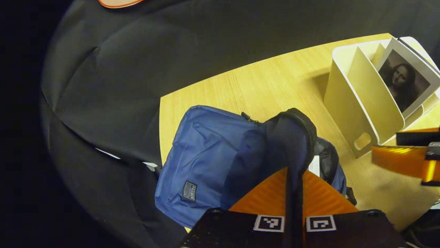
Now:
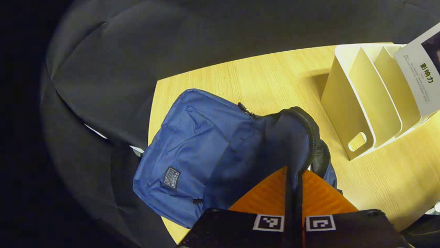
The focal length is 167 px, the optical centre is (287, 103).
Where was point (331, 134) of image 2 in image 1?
[336, 134]
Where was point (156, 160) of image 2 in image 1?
[173, 177]
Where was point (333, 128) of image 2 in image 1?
[338, 128]
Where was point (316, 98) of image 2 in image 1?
[318, 99]
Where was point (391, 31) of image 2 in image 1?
[387, 23]
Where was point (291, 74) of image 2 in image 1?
[292, 78]
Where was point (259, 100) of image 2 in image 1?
[263, 107]
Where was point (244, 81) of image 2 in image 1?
[246, 90]
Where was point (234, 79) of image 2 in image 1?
[236, 88]
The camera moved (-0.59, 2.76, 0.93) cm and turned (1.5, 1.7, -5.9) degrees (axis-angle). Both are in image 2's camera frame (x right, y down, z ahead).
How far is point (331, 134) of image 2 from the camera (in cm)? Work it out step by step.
In image 1: (336, 134)
Lens distortion: too large to triangulate
Estimated depth: about 42.2 cm
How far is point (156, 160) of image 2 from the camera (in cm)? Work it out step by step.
In image 1: (173, 177)
Lens distortion: too large to triangulate
Estimated depth: about 23.9 cm
